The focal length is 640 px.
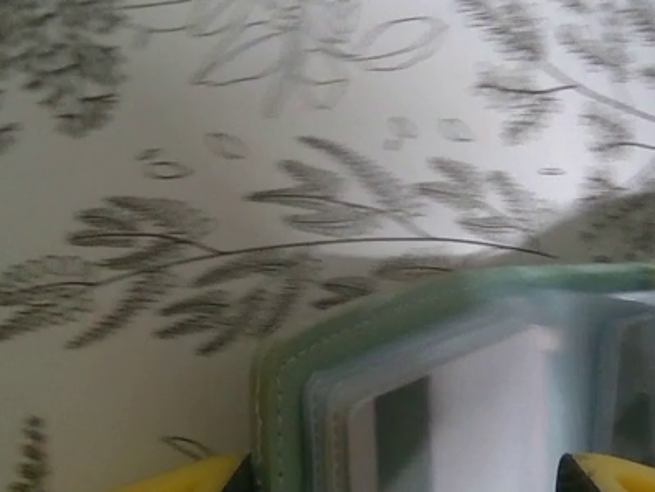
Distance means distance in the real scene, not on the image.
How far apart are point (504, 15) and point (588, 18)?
1.08 inches

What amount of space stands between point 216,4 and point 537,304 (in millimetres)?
81

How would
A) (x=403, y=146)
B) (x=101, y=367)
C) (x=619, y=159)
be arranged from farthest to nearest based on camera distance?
(x=619, y=159), (x=403, y=146), (x=101, y=367)

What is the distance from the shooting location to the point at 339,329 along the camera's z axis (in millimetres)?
113

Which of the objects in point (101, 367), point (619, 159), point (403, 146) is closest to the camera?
point (101, 367)

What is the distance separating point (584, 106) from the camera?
146mm

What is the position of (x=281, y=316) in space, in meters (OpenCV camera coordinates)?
(-0.008, 0.012, 0.112)

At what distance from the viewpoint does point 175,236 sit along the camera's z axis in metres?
0.102

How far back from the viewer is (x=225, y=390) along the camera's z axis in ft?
0.356

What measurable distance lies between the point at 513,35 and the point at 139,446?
10.7 centimetres

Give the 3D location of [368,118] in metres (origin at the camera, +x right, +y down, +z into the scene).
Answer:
(0.008, -0.023, 0.117)

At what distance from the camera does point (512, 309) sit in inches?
4.85

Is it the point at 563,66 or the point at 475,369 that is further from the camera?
the point at 563,66

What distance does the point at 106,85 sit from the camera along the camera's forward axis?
0.315ft

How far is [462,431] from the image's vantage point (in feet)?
0.374

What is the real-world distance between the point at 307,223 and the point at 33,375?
0.156ft

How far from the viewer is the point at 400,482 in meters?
0.108

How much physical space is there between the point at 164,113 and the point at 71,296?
1.18 inches

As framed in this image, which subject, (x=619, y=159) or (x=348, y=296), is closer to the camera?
(x=348, y=296)

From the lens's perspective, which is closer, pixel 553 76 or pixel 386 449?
pixel 386 449

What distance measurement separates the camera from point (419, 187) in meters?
0.124

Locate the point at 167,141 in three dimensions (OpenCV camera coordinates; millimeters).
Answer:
(-24, -16, 101)

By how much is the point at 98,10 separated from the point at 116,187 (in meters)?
0.025
